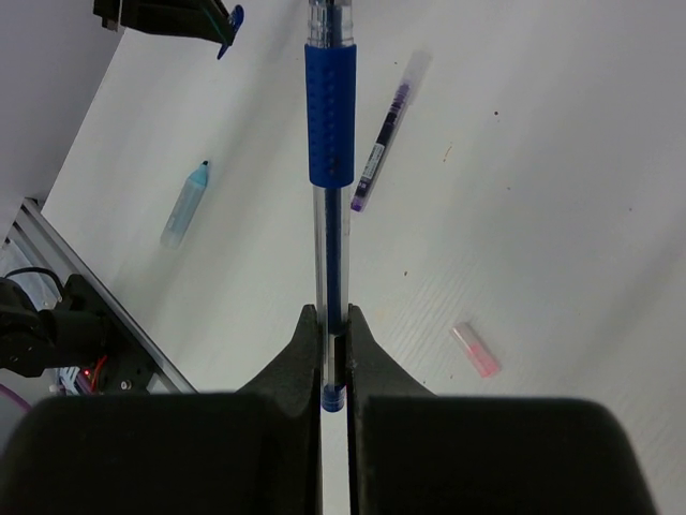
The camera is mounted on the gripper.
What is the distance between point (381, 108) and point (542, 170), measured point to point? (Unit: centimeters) Just about 14.4 centimeters.
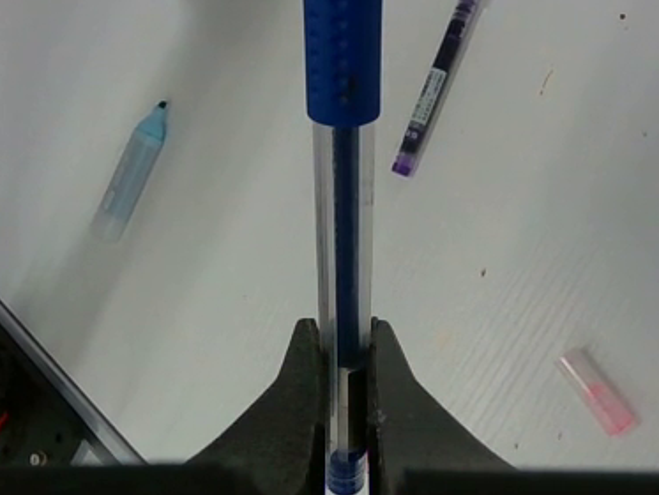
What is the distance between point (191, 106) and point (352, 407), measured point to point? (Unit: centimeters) Just about 37.4 centimeters.
